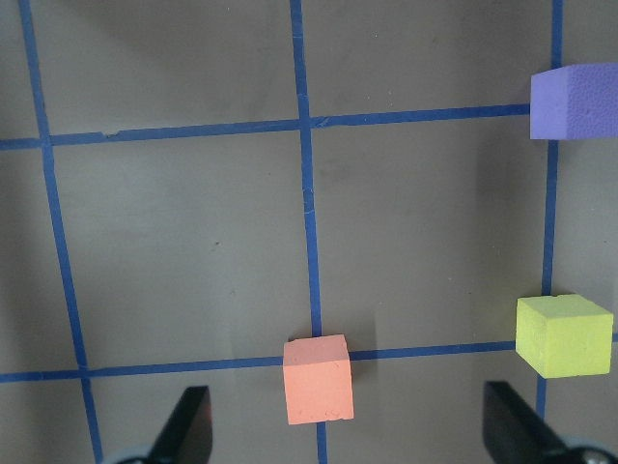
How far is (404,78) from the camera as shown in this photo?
0.42m

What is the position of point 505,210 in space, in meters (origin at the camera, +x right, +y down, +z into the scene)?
(0.191, -0.021, 0.441)

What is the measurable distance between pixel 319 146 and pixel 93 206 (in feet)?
0.74

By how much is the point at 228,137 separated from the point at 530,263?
323mm

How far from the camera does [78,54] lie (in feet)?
1.34

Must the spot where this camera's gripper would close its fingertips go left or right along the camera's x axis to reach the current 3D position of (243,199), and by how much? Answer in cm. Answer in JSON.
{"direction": "left", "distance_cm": 7.7}

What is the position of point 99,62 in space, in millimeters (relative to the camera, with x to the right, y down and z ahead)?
(-193, -155, 409)

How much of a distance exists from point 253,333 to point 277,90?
0.793 ft

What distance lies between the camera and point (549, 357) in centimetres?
40.7

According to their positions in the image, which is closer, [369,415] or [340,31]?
[340,31]

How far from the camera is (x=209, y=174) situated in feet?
1.41

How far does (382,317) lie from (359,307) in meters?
0.03

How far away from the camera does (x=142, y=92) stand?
41.4 centimetres

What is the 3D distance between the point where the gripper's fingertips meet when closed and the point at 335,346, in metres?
0.28

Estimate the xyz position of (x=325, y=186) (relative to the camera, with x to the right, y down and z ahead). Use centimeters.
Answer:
(1.4, -4.4, 43.4)

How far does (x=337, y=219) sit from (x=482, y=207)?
0.14 meters

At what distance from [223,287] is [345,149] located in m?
0.18

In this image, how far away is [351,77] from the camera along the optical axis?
41.5 cm

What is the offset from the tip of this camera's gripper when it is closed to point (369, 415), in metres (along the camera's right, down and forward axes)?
(0.051, 0.138, 0.321)

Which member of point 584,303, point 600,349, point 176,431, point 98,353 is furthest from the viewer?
point 98,353

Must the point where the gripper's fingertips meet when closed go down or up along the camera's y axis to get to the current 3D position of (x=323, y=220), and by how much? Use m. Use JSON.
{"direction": "up", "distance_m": 0.069}

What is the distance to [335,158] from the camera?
16.87 inches

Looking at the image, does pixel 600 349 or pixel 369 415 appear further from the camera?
pixel 369 415

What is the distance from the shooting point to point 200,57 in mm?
409

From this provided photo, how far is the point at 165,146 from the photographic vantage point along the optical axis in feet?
1.39

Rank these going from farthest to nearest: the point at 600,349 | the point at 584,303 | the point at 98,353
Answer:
the point at 98,353 > the point at 584,303 > the point at 600,349

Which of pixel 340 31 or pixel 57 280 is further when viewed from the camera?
pixel 57 280
